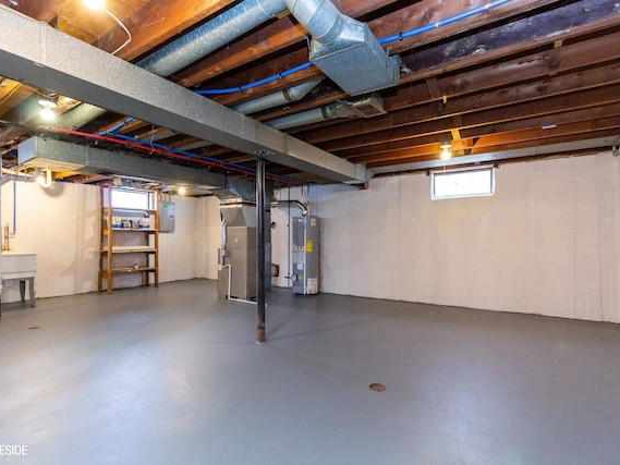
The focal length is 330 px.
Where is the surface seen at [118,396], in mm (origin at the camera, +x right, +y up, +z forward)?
(-1349, -1154, 2255)

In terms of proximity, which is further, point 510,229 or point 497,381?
point 510,229

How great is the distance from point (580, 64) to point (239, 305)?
187 inches

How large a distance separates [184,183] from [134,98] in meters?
3.14

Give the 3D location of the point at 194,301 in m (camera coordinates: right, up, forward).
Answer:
(-1.96, -1.16, 5.48)

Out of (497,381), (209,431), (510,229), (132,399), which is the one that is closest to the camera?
(209,431)

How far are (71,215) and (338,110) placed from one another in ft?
18.7

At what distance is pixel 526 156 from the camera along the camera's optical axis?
15.5 feet

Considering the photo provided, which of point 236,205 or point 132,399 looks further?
point 236,205

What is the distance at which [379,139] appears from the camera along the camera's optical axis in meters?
3.87

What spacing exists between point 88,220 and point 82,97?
5.16m

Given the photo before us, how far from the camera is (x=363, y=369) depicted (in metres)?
2.79

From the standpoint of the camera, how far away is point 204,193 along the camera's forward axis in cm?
810

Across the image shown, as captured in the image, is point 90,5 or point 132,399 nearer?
point 90,5

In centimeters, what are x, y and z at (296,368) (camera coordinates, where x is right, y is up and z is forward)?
(-12, -116, 279)

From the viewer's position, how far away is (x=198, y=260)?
27.6 feet

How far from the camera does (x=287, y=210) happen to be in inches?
276

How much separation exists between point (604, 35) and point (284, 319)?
12.9ft

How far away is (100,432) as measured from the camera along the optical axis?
1.85 meters

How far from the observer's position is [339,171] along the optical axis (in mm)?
4686

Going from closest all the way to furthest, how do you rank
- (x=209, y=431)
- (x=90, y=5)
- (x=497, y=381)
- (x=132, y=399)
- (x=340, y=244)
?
(x=90, y=5) < (x=209, y=431) < (x=132, y=399) < (x=497, y=381) < (x=340, y=244)

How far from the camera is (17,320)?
411cm

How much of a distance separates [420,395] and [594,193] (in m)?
3.96
